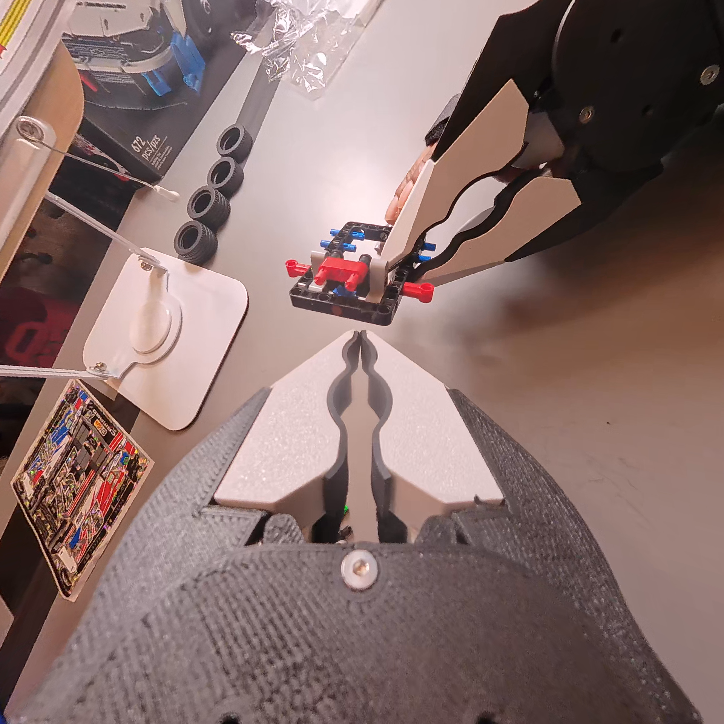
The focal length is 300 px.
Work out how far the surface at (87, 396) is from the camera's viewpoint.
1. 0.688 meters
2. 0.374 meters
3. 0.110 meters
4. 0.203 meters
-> 2
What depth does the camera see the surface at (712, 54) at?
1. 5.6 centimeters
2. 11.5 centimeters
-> 2
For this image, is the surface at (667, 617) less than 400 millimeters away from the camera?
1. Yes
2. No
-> 1
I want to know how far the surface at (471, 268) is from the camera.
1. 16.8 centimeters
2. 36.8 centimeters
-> 1
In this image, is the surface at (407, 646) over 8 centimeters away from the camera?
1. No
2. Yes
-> 1
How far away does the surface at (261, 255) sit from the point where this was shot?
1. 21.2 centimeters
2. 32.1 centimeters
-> 2
